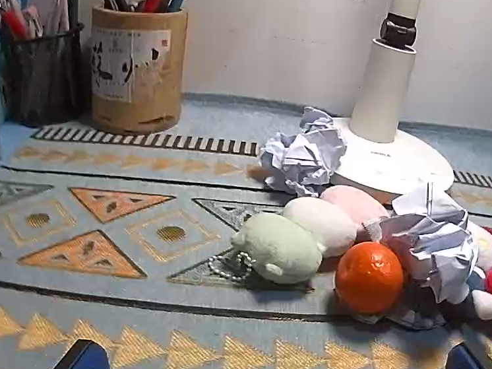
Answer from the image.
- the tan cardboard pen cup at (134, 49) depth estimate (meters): 0.322
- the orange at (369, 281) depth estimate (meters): 0.205
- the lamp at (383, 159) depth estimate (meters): 0.371
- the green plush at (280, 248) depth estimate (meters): 0.227
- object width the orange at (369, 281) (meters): 0.036
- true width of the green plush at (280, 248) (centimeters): 5.0
